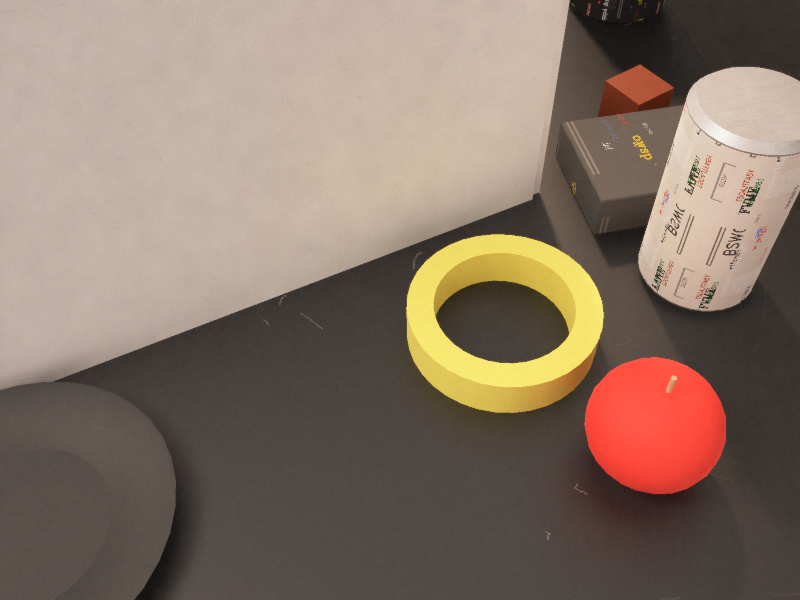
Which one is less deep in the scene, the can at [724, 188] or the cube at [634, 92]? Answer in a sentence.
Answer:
Of the can at [724, 188] and the cube at [634, 92], the shallower in depth is the can.
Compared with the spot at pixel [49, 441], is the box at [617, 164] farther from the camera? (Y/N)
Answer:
Y
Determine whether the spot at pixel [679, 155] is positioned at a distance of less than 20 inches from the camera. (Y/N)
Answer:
Y
